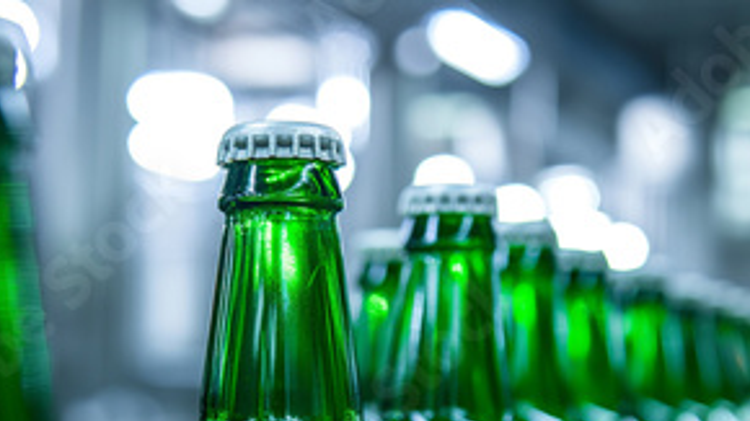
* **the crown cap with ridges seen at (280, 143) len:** 2.7 cm
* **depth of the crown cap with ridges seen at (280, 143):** 43.2 cm
